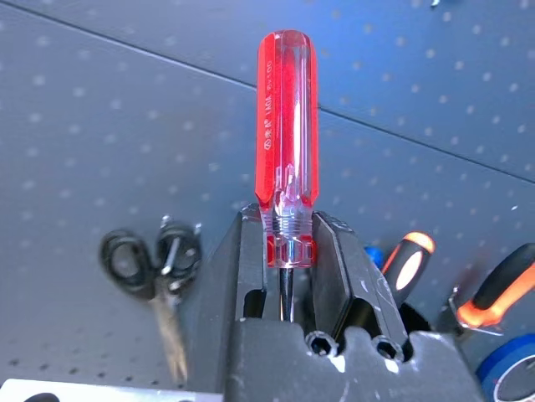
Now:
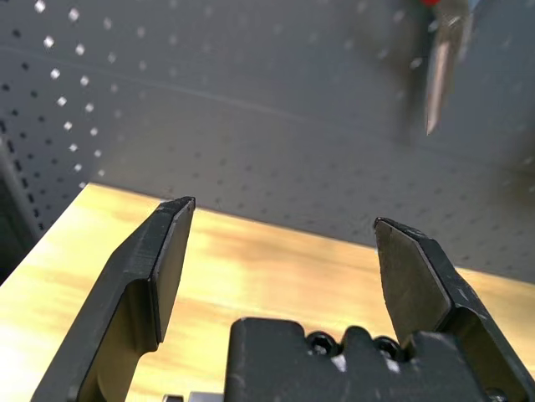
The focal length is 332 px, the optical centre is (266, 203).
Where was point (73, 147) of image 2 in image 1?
out of view
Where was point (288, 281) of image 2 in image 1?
out of view
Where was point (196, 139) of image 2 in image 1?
out of view
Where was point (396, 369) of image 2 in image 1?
on the gripper
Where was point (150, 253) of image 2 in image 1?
on the gripper
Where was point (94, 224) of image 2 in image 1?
out of view
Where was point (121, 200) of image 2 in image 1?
out of view
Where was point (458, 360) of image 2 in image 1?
on the gripper
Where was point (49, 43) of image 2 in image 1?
out of view
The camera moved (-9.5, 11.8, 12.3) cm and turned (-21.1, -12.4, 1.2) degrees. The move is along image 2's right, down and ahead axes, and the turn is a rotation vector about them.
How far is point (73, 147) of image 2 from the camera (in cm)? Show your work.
Match in image 1: out of view, so can't triangulate
Depth: about 29.6 cm
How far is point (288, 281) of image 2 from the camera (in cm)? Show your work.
Match in image 1: out of view, so can't triangulate
Depth: about 28.4 cm
